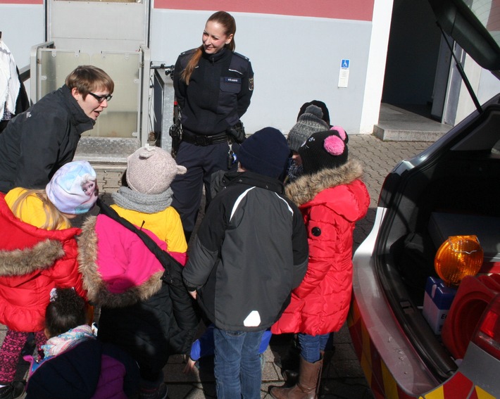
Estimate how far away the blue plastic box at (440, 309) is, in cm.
267.0
